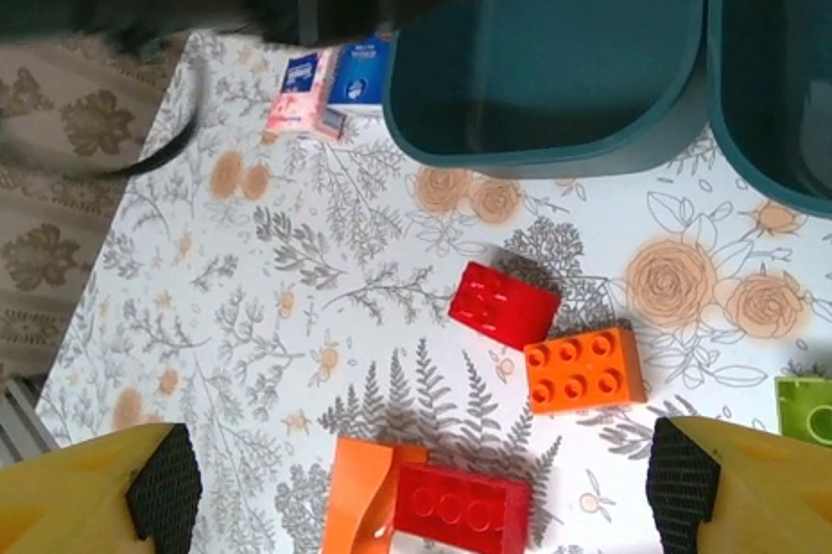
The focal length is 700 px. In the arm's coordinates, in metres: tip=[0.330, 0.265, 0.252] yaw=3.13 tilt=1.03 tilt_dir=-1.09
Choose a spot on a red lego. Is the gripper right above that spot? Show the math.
Red lego: pixel (504, 302)
Spot straight below the gripper: (801, 475)
Offset right in the image ≈ -0.112 m
Offset up in the image ≈ 0.083 m
Image right, in the arm's axes = (cos(yaw), sin(yaw)) = (cos(3.13), sin(3.13)) = (-1.000, 0.012)
Image up, in the arm's axes = (-sin(yaw), cos(yaw)) = (-0.012, -1.000)
Move = offset right · image right + offset up · image up = -0.112 · (-1.000, 0.012) + 0.083 · (-0.012, -1.000) = (0.111, -0.084) m
New position = tip + move = (0.330, 0.265) + (0.111, -0.084) = (0.441, 0.181) m
Distance to move = √(0.111² + (-0.084)²) = 0.139 m
Lined up (within 0.02 m)? 0.139 ≥ 0.02, so no
